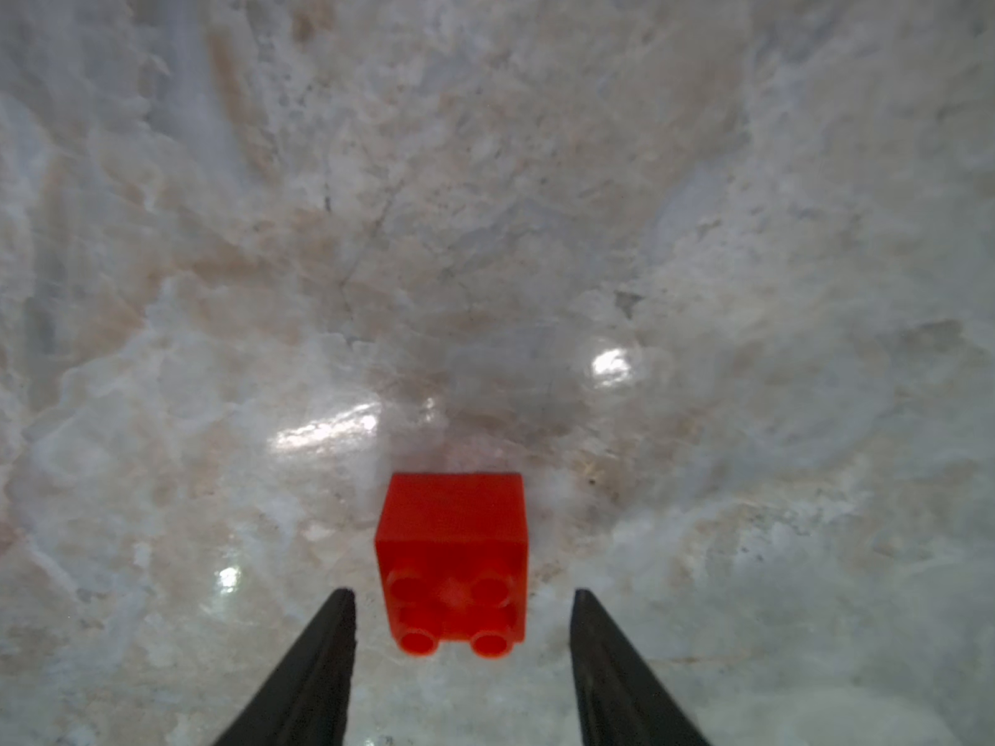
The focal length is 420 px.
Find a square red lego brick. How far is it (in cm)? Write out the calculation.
Location: (452, 534)
Edge pixels: (379, 565), (527, 565)
Size in the image = 527 - 379 = 148 px
Physical size ≈ 3.1 cm
Depth = focal length × physical size / size in the image = 420 × 3.1 / 148 = 8.8 cm
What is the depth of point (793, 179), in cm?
7.0
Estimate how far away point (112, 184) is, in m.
0.076
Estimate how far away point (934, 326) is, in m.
0.080
